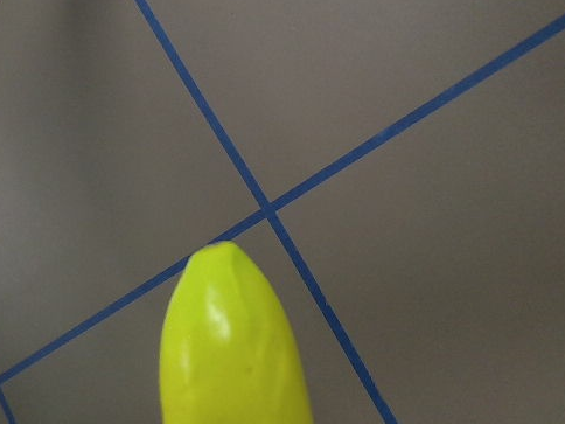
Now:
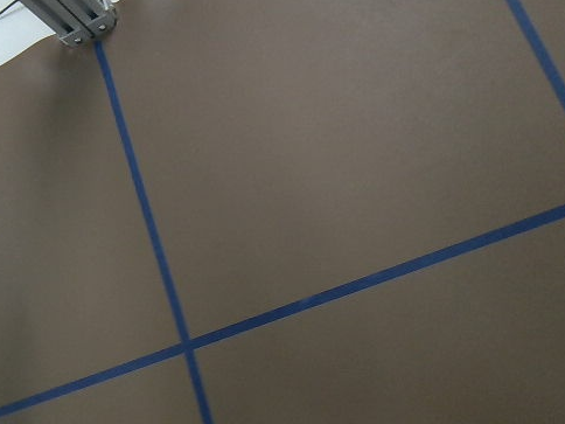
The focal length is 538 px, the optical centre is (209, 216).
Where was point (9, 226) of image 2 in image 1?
[59, 140]
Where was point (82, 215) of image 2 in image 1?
[129, 110]
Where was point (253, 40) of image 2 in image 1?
out of view
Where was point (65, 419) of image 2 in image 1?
hidden
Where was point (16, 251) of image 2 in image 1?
[73, 163]
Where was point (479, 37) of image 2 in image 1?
out of view
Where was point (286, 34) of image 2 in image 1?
out of view
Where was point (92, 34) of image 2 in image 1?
out of view
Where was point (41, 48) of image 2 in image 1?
out of view
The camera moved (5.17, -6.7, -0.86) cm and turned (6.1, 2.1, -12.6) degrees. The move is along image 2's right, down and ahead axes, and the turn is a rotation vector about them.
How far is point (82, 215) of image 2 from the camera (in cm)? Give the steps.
Match in image 1: (129, 110)
Lens distortion: small
Without the rotation = (129, 110) rotated by (-6.1, -2.1, 12.6) degrees = (129, 151)
Parallax in y = 151 - 215 = -64 px
Pixels from centre = 151 - 216 = -65 px
Depth = (focal length * move down - pixels from centre * move ahead) / parallax = (538 * (-6.7) - (-65) * (-0.86)) / (-64) = (-3604.6 - 55.9) / (-64) = -3660.5 / (-64) = 57.2 cm
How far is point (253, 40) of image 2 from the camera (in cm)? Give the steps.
Match in image 1: out of view, so can't triangulate
Depth ≈ 55.5 cm
